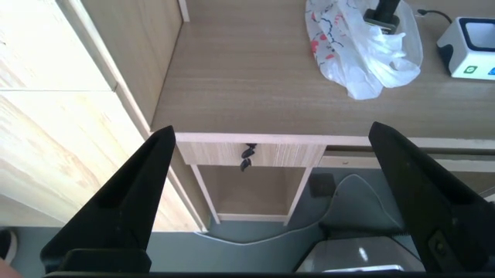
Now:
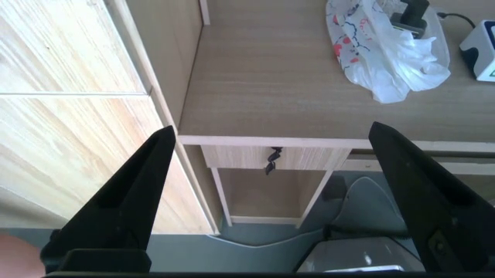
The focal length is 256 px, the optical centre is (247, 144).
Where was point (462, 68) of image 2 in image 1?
[438, 64]
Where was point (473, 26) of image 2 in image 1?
[450, 23]
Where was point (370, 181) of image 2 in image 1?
[359, 178]
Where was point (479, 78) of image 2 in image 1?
[453, 75]
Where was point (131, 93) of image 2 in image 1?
[95, 89]
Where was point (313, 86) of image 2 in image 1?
[289, 83]
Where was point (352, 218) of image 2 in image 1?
[340, 215]
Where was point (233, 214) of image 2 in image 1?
[219, 211]
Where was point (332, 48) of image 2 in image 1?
[309, 44]
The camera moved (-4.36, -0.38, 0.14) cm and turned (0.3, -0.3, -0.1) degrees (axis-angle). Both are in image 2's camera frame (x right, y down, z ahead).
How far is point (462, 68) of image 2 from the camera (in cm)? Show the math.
Same point in image 1: (438, 64)
Lens distortion: small
With the camera's turn undone = (438, 64) rotated by (-0.3, 0.3, 0.1) degrees = (440, 65)
Disparity in x = 440 - 462 = -22 px
Pixels from centre = 440 - 247 = 193 px
Depth = (focal length * move right - pixels from centre * move ahead) / disparity = (256 * (-4.36) - 193 * 0.14) / (-22) = (-1116.16 - 27.02) / (-22) = -1143.18 / (-22) = 52.0 cm
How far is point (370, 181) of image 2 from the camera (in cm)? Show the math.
Same point in image 1: (359, 178)
Lens distortion: small
With the camera's turn undone = (359, 178) rotated by (-0.3, 0.3, 0.1) degrees = (361, 180)
Disparity in x = 361 - 370 = -9 px, too small to triangulate
Estimated depth ≈ 113.4 cm
